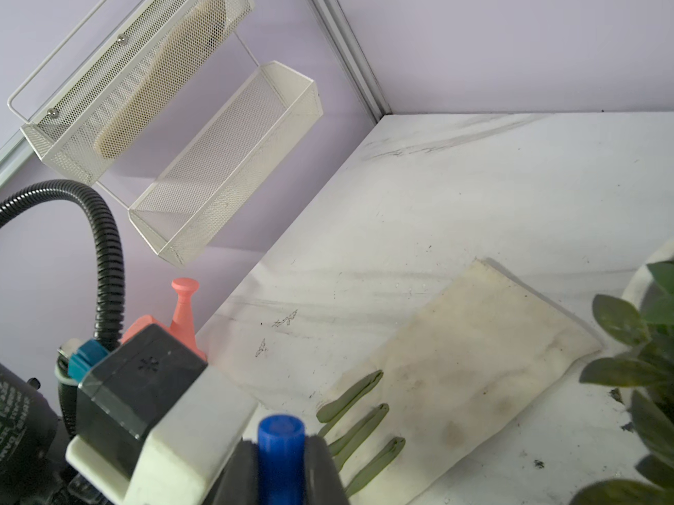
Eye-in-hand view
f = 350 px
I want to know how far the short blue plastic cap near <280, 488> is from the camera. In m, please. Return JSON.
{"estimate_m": 0.077}

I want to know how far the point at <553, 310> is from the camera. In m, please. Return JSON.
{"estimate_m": 0.335}

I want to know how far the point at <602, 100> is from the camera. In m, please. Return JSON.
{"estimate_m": 0.463}

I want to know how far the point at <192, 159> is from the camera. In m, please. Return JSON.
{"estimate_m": 0.553}

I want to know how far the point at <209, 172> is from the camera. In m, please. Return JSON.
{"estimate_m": 0.564}

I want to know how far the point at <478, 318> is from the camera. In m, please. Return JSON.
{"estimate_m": 0.365}

